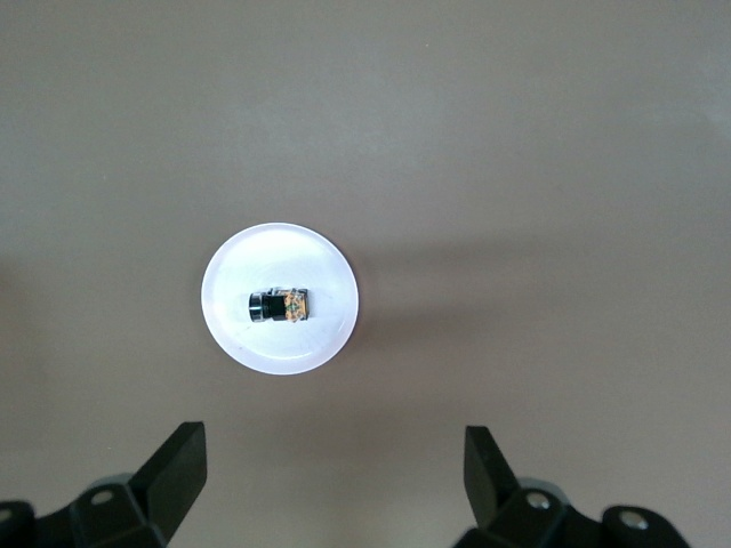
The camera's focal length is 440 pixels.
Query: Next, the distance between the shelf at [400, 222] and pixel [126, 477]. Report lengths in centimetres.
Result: Can't see any shelf
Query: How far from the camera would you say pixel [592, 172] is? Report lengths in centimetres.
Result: 51.2 centimeters
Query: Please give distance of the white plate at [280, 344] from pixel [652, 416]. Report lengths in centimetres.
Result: 48.8 centimeters
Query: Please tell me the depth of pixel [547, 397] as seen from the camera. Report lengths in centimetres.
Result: 56.3 centimeters
